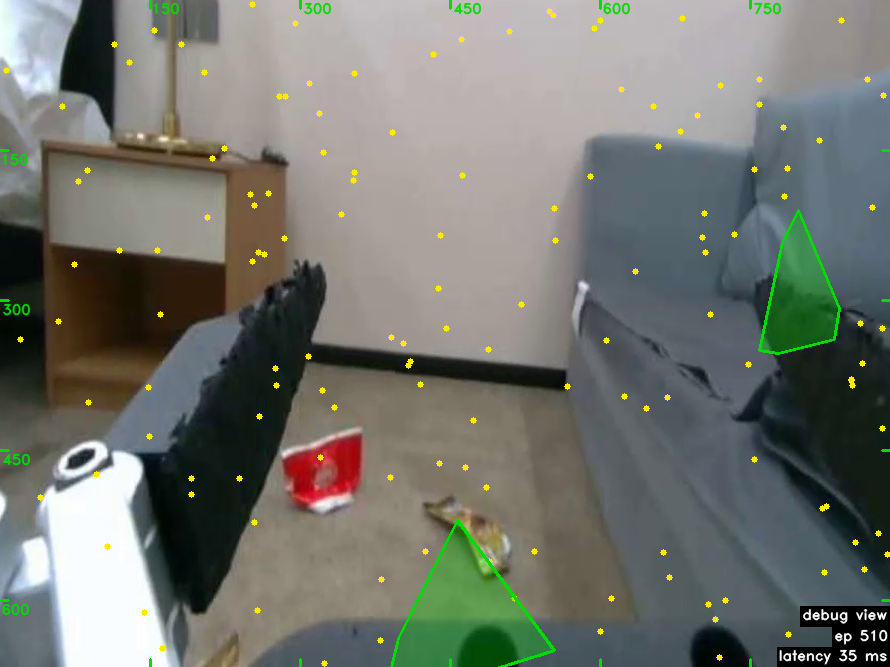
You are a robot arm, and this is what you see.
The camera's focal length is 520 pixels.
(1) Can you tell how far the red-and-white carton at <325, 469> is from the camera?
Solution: 0.948 m
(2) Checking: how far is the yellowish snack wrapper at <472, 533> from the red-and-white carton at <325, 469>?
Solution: 0.287 m
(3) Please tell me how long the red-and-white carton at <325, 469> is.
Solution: 0.144 m
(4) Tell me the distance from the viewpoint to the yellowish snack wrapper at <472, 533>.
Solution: 0.883 m
